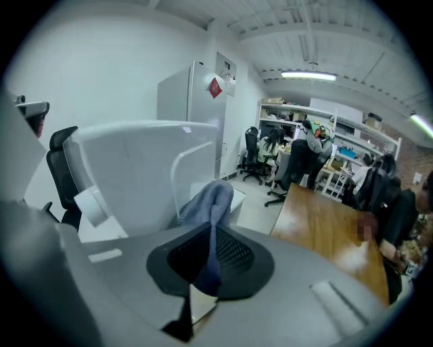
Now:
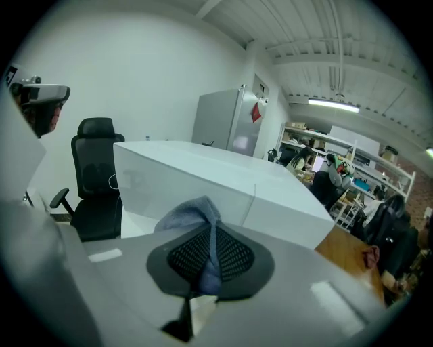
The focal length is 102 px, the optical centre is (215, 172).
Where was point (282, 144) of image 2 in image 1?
[261, 122]
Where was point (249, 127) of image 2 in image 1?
[211, 104]
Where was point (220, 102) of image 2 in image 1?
[175, 84]
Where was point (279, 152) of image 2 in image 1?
[259, 130]
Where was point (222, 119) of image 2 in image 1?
[179, 100]
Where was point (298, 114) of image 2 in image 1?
[274, 89]
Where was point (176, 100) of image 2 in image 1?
[135, 92]
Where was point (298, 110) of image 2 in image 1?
[274, 86]
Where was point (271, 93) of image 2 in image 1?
[239, 70]
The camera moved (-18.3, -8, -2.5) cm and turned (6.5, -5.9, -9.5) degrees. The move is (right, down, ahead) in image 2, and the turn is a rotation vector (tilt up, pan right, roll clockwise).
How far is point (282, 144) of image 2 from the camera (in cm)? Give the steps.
In image 1: (261, 122)
Lens distortion: too large to triangulate
Estimated depth ≈ 279.1 cm
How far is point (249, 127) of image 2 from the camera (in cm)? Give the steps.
In image 1: (211, 104)
Lens distortion: too large to triangulate
Estimated depth ≈ 87.4 cm
